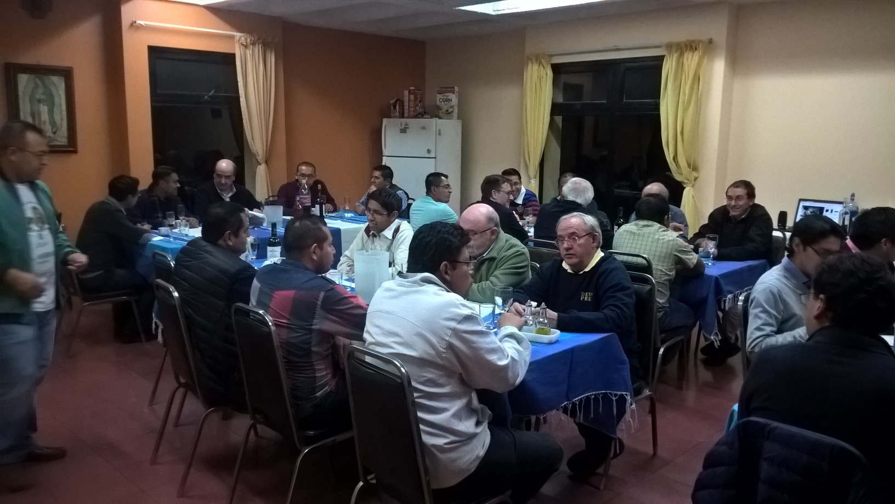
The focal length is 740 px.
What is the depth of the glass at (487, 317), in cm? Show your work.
Edge pixels: (485, 303), (492, 330)
Real size ≈ 11.5 cm
Apparent size = √((492 − 485)² + (330 − 303)²) = 28 px
Depth = focal length × real size ÷ apparent size = 740 × 11.5 ÷ 28 = 303.9 cm
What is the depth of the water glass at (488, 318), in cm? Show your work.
Edge pixels: (486, 303), (491, 330)
Real size ≈ 11.2 cm
Apparent size = √((491 − 486)² + (330 − 303)²) = 27 px
Depth = focal length × real size ÷ apparent size = 740 × 11.2 ÷ 27 = 307.0 cm
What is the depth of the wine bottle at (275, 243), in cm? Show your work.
Edge pixels: (274, 222), (274, 258)
Real size ≈ 20.1 cm
Apparent size = 258 − 222 = 36 px
Depth = focal length × real size ÷ apparent size = 740 × 20.1 ÷ 36 = 413.2 cm
